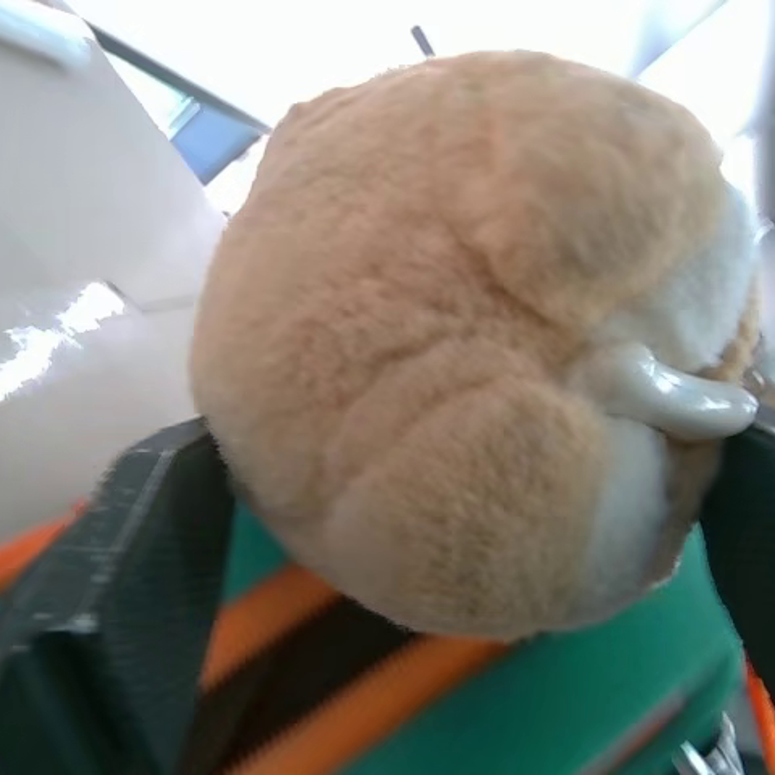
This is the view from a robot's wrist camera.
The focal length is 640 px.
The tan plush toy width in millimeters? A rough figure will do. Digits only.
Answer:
74
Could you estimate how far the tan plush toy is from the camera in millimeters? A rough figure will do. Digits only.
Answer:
72
